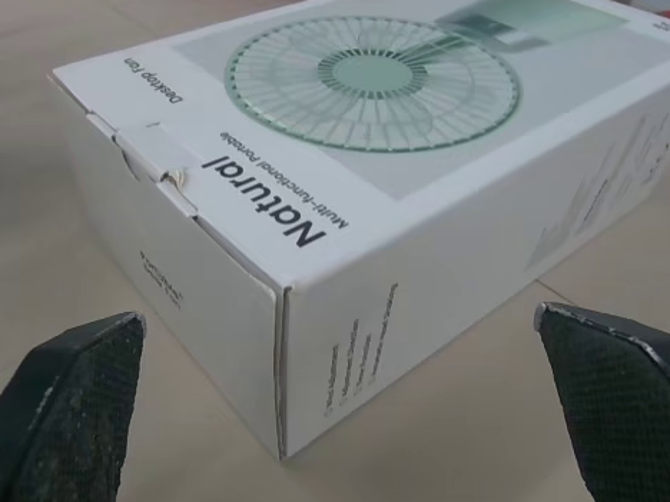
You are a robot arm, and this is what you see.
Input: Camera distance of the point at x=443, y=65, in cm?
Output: I'd estimate 22.8 cm.
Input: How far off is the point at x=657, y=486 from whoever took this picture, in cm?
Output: 7.0 cm, roughly.
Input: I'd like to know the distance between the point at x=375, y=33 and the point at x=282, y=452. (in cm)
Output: Roughly 17.7 cm.
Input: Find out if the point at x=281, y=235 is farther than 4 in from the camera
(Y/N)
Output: Y
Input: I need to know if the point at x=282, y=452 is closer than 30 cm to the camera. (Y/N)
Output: Y
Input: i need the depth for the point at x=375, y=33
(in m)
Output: Approximately 0.249 m.
